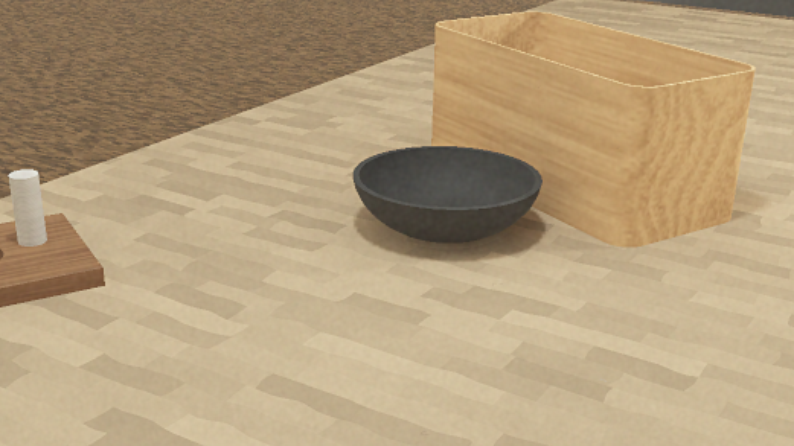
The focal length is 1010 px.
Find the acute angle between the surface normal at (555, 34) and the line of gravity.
90 degrees

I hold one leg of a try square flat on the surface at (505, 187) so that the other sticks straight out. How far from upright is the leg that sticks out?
52 degrees

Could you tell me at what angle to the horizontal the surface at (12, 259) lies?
0 degrees

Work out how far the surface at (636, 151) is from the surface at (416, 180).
11.3 centimetres

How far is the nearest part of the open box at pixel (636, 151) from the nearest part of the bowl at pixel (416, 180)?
0.9 centimetres

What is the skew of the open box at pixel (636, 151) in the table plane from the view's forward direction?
33 degrees

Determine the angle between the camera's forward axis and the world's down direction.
68 degrees

